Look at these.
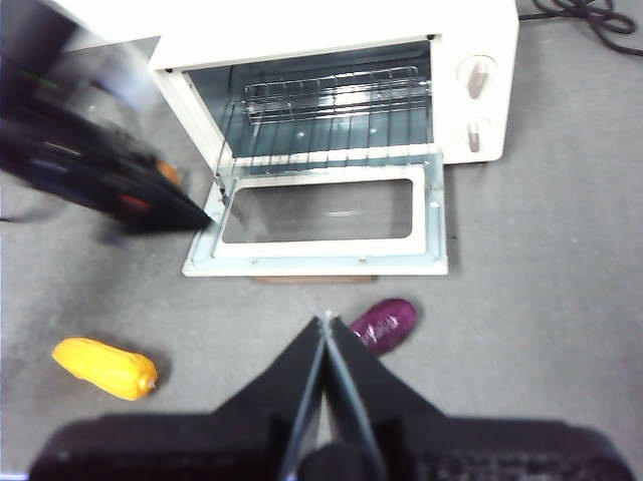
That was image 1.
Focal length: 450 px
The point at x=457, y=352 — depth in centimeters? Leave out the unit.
44.3
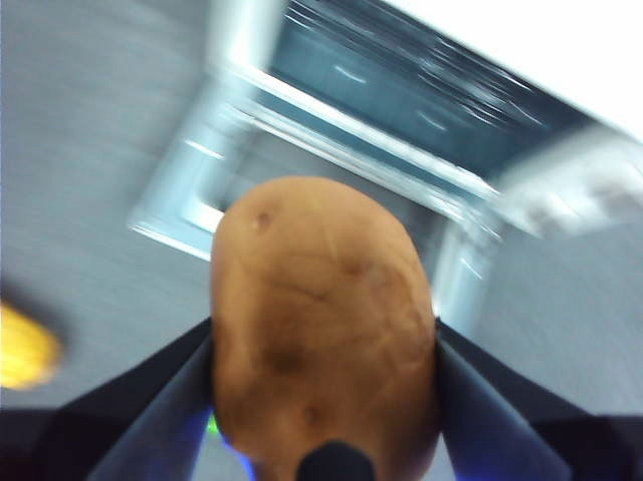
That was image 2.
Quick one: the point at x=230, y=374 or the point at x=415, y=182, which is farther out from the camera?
point at x=415, y=182
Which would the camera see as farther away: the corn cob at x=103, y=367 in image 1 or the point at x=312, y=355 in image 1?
corn cob at x=103, y=367 in image 1
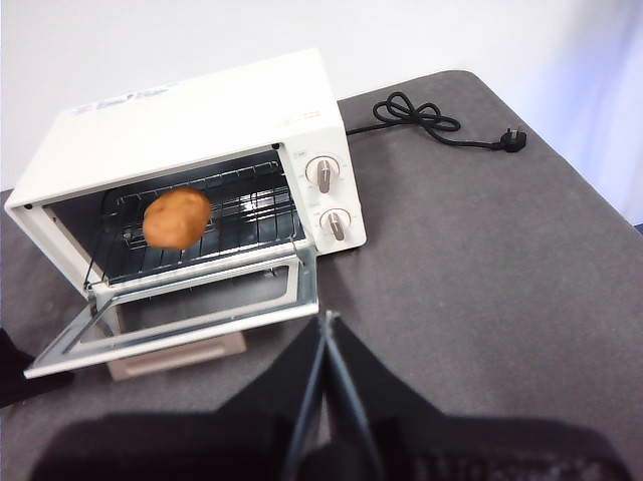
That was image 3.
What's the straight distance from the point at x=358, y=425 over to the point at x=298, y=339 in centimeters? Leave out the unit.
3.3
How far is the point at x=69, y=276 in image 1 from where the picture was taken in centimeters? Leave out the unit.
59.4
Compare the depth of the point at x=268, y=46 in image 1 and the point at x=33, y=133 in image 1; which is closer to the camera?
point at x=33, y=133 in image 1
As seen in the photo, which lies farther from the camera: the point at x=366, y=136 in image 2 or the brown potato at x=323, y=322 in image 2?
point at x=366, y=136 in image 2
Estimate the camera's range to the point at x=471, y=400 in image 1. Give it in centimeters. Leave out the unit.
41.7
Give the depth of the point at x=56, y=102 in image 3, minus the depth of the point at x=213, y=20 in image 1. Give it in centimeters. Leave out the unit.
34.3
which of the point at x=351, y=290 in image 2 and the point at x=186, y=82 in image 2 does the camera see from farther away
point at x=186, y=82 in image 2
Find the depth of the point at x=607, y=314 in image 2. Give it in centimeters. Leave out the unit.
50.6
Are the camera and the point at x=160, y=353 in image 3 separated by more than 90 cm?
no
